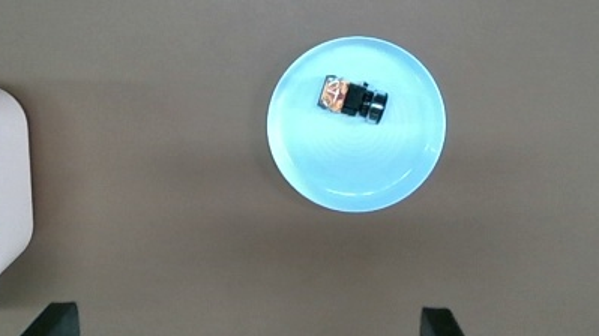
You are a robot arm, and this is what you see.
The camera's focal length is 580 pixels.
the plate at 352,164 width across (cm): 18.6
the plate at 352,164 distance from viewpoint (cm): 62.7
